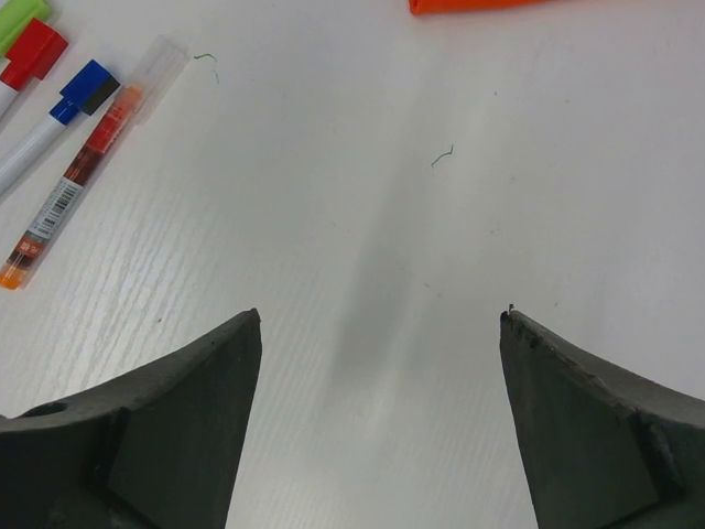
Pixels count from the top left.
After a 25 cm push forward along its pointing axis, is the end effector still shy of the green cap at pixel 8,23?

no

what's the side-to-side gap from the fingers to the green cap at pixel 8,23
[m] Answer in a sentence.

For the fingers to line up with the green cap at pixel 8,23, the hand should shift 0.175 m left.

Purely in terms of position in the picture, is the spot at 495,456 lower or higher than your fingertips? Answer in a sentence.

The spot at 495,456 is lower in the picture.

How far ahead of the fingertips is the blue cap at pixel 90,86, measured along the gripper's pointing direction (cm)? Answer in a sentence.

The approach-axis offset between the TCP and the blue cap at pixel 90,86 is 12.5 cm.

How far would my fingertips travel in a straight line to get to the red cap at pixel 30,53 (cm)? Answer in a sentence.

The red cap at pixel 30,53 lies roughly 21.3 cm from the fingertips.

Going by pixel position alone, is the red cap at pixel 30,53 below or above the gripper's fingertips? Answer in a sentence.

The red cap at pixel 30,53 appears above the gripper's fingertips in the shot.

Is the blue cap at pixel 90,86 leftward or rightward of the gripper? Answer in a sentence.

Relative to the end effector, the blue cap at pixel 90,86 falls on the left.

